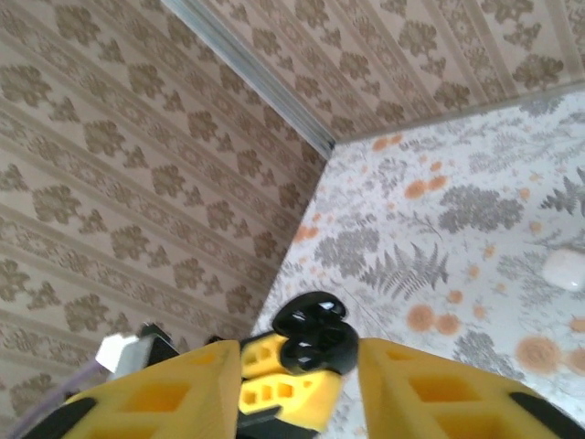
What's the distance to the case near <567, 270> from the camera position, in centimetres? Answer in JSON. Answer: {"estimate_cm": 39.6}
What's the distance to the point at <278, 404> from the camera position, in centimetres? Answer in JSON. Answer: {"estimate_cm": 20.2}
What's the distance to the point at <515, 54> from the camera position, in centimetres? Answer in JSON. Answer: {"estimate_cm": 55.6}
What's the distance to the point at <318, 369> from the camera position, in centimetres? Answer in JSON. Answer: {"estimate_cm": 20.1}
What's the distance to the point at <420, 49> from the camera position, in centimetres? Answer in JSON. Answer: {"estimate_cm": 61.9}
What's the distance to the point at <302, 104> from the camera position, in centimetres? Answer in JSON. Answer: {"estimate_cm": 88.9}
